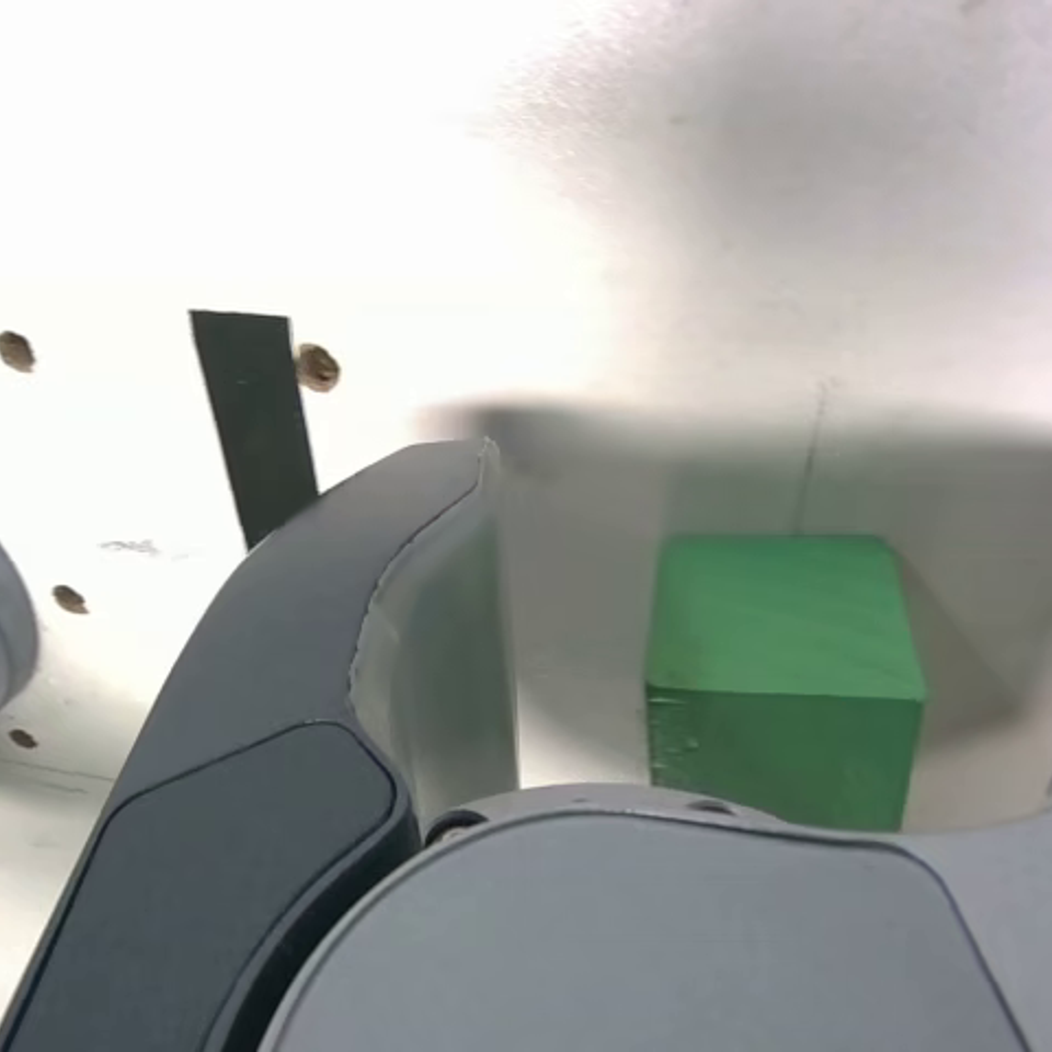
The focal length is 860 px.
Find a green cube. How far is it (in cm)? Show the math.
Pixel: (787, 676)
Endpoints: (645, 682), (925, 682)
Span in pixels = 925 - 645 = 280 px
Physical span ≈ 4.0 cm
Depth = focal length · physical span / span in pixels = 860 · 4.0 / 280 = 12.3 cm
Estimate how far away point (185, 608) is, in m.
0.201
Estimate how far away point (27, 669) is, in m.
0.223
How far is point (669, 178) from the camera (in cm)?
12.4
